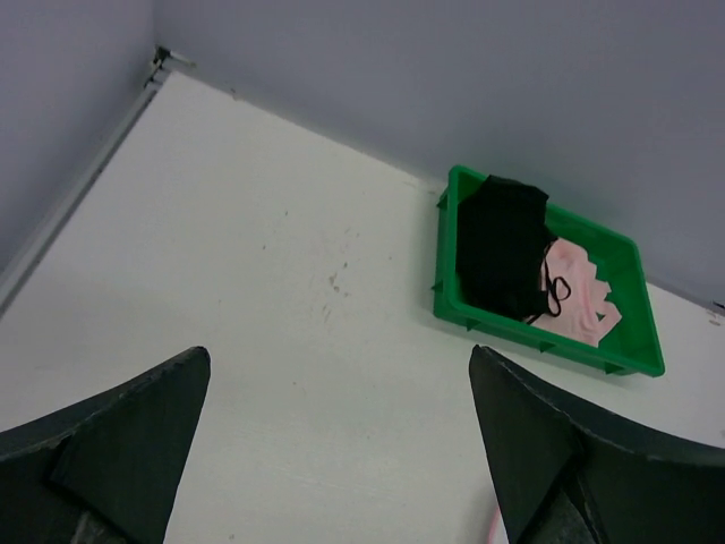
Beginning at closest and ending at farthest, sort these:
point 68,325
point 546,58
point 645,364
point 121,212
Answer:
point 68,325 < point 121,212 < point 546,58 < point 645,364

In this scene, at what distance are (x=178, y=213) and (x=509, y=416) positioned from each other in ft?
1.659

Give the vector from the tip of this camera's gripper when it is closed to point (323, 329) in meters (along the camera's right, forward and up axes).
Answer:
(-0.048, 0.384, -0.040)

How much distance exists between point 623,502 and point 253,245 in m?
0.521

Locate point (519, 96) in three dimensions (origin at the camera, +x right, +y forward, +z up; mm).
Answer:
(207, 608, 248)

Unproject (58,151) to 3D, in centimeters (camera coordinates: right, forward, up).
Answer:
(-34.8, 48.7, 13.9)

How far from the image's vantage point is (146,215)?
51.0cm

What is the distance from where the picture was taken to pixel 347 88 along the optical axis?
0.646 meters

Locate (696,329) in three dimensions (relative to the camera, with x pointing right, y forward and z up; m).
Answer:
(0.616, 0.824, -0.101)

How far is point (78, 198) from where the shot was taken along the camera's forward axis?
49.5cm

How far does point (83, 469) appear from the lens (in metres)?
0.077

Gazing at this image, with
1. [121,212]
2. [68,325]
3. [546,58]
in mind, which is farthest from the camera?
[546,58]

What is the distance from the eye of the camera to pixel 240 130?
62.1 centimetres

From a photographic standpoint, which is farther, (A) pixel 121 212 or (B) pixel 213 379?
(A) pixel 121 212

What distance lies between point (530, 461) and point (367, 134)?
2.183ft

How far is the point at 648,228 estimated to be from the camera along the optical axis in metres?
0.768

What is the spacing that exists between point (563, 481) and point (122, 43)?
66.6 centimetres

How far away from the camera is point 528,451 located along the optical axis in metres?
0.098

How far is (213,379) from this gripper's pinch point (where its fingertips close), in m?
0.355

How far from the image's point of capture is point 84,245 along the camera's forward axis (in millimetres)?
468

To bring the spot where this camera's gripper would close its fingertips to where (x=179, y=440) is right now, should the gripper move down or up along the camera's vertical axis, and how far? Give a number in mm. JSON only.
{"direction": "down", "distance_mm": 20}

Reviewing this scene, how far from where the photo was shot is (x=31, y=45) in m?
0.388

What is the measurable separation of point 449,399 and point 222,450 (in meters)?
0.274

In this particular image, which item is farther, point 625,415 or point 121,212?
point 625,415

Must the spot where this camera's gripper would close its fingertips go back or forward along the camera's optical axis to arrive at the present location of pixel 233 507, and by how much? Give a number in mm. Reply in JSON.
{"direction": "forward", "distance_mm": 265}

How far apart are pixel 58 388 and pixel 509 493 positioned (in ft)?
1.434

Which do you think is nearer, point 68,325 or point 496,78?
point 68,325
